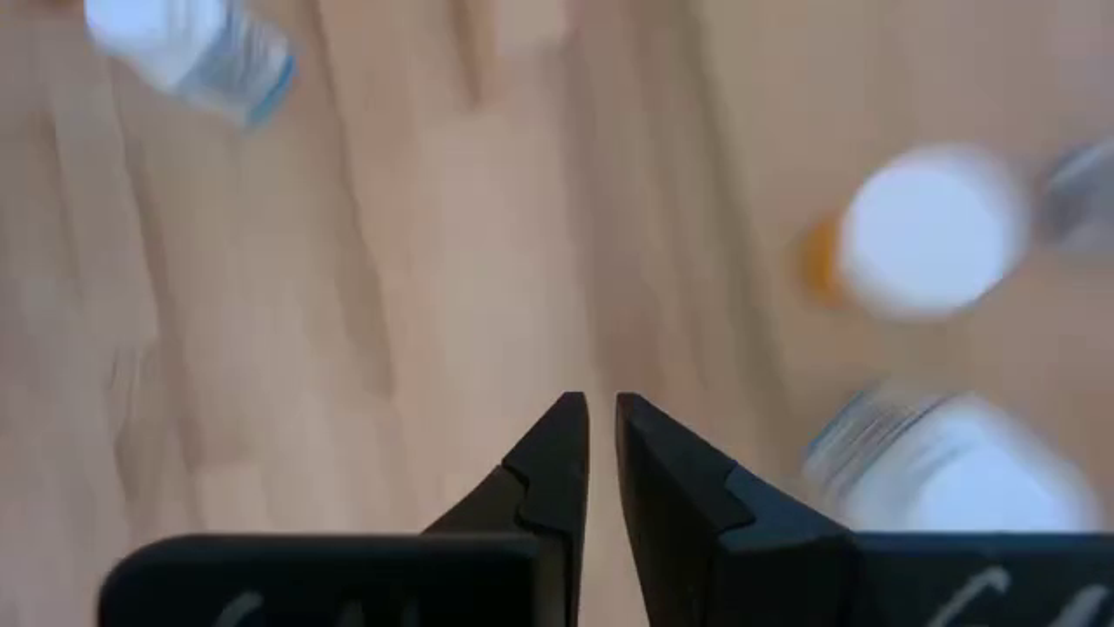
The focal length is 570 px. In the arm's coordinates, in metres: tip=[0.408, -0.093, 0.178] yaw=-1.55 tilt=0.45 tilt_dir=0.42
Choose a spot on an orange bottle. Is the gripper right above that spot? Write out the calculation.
Orange bottle: pixel (921, 235)
Where the gripper would land: (640, 374)
Offset right in the picture ≈ 0.085 m
Offset up in the picture ≈ 0.046 m
Picture right, in the arm's axes = (cos(yaw), sin(yaw)) = (cos(-1.55), sin(-1.55)) = (0.021, -1.000)
Picture up, in the arm's axes = (-sin(yaw), cos(yaw)) = (1.000, 0.021)
Move = offset right * picture right + offset up * picture up = 0.085 * (0.021, -1.000) + 0.046 * (1.000, 0.021) = (0.048, -0.084) m
New position = tip + move = (0.408, -0.093) + (0.048, -0.084) = (0.456, -0.177) m
Length of the move = sqrt(0.048^2 + (-0.084)^2) = 0.097 m
Lined up (within 0.02 m)? 0.097 >= 0.02, so no
